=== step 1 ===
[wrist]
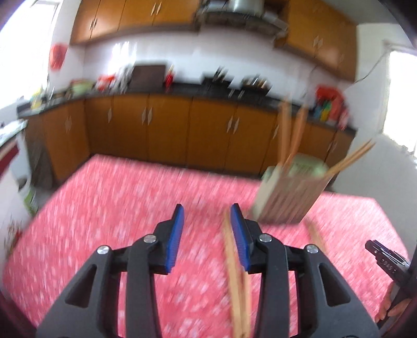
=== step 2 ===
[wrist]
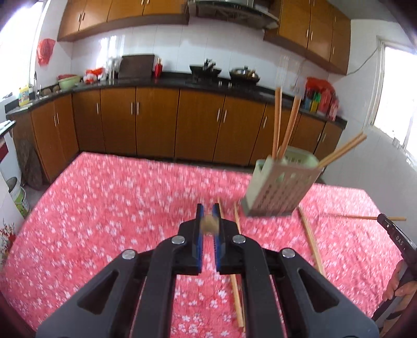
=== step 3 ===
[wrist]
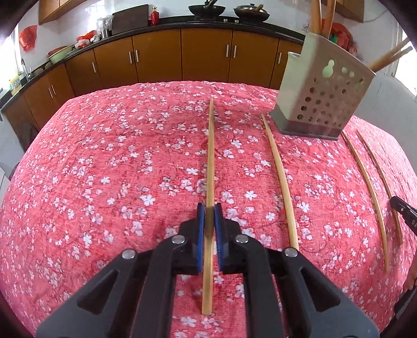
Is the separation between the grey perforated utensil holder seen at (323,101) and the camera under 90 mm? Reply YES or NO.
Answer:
NO.
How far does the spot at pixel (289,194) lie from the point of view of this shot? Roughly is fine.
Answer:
139 mm.
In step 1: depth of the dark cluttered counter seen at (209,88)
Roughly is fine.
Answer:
1446 mm.
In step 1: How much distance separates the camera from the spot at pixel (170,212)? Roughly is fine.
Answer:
326 mm.
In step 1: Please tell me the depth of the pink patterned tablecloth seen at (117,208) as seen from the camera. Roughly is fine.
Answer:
302 mm.
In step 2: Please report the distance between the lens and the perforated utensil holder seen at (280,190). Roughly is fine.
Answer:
289 mm.
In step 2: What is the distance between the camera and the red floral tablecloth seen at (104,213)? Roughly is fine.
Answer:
263 mm.
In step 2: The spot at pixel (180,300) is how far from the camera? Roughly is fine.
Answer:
170 mm.
